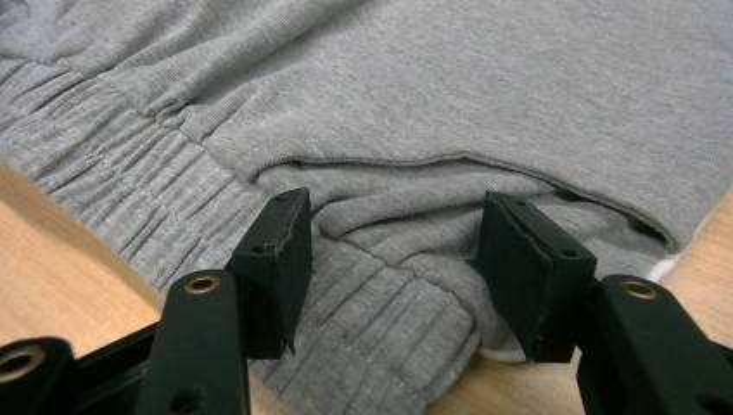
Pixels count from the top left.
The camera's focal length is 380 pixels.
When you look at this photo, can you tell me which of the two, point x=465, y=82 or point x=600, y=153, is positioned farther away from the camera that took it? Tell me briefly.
Point x=465, y=82 is further away.
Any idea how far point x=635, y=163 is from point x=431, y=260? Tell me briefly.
~7.4 cm
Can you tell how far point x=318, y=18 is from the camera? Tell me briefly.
Depth: 17.3 cm.
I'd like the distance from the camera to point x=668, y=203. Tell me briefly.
That's 10.6 cm.
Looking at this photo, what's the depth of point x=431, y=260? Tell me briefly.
Its depth is about 10.8 cm.
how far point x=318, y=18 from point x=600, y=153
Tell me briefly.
I'd say 13.1 cm.
